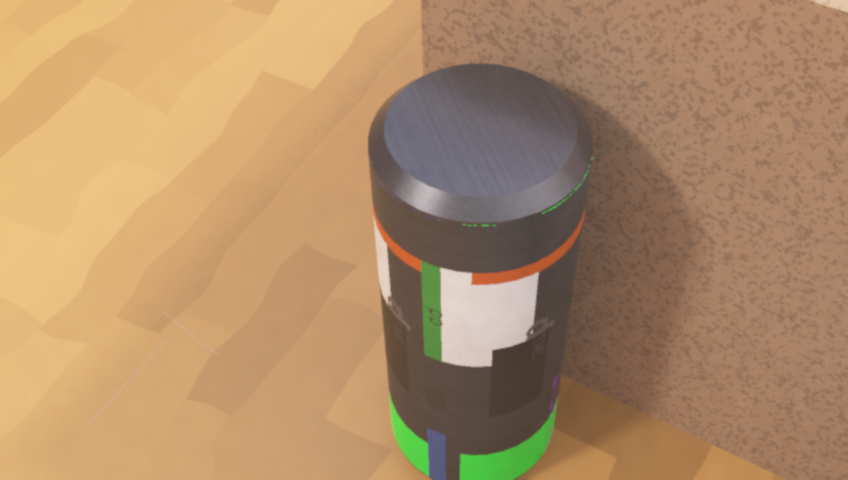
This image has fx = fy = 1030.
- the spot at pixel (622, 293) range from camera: 30.6 cm
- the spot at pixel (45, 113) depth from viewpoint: 44.5 cm
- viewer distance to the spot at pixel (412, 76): 45.6 cm
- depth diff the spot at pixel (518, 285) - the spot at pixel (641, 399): -9.3 cm
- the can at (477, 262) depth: 23.7 cm
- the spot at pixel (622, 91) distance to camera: 25.3 cm
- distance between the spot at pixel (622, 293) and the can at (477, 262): 8.5 cm
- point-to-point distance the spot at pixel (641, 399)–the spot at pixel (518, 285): 11.3 cm
